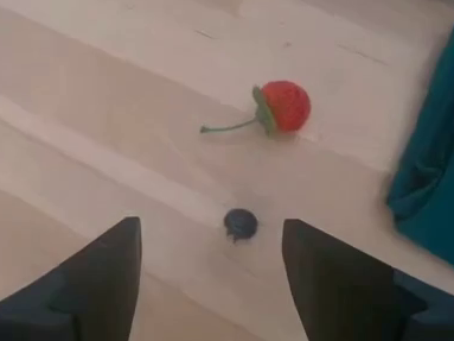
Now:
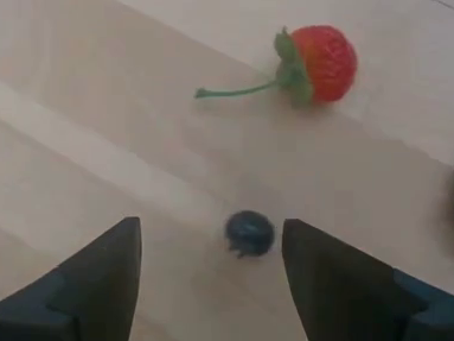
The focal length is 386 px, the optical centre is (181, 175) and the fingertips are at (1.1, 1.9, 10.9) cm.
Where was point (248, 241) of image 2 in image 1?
[239, 229]
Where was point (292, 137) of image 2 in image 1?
[270, 156]
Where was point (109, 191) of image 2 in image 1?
[143, 200]
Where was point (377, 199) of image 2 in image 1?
[329, 195]
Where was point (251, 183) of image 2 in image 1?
[241, 190]
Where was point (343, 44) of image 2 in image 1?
[296, 92]
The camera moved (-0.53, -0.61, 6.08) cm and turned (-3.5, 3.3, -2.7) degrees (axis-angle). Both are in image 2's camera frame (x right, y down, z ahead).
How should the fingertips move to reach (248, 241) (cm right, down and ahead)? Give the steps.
Match in image 1: (239, 229)
Lens distortion: small
Without the rotation = (239, 229) rotated by (3.5, -3.3, 2.7) degrees = (214, 207)
Parallax in x = 214 - 248 = -34 px
Pixels from centre = 214 - 181 = 33 px
Depth = (focal length × move right - pixels from centre × move ahead) / parallax = (386 × (-0.53) - 33 × 6.08) / (-34) = (-204.58 - 200.64) / (-34) = -405.22 / (-34) = 11.9 cm
Right of the camera = (x - centre x) × depth / focal length = (248 - 181) × 11.9 / 386 = 2.1 cm
Down from the camera = (y - centre y) × depth / focal length = (241 - 175) × 11.9 / 386 = 2.0 cm
Offset = (right, down, depth) - fingertips = (2.1, 2.0, 11.9) - (1.1, 1.9, 10.9) = (1.0, 0.1, 1.0) cm
Between the fingers? maybe
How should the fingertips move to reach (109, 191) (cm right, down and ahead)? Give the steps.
Match in image 1: (143, 200)
Lens distortion: small
Without the rotation = (143, 200) rotated by (3.5, -3.3, 2.7) degrees = (120, 174)
Parallax in y = 174 - 191 = -17 px
Pixels from centre = 174 - 175 = -1 px
Depth = (focal length × move down - pixels from centre × move ahead) / parallax = (386 × (-0.61) - (-1) × 6.08) / (-17) = (-235.46 - (-6.08)) / (-17) = -229.38 / (-17) = 13.5 cm
Right of the camera = (x - centre x) × depth / focal length = (109 - 181) × 13.5 / 386 = -2.5 cm
Down from the camera = (y - centre y) × depth / focal length = (191 - 175) × 13.5 / 386 = 0.6 cm
Offset = (right, down, depth) - fingertips = (-2.5, 0.6, 13.5) - (1.1, 1.9, 10.9) = (-3.6, -1.3, 2.6) cm
Between the fingers? no
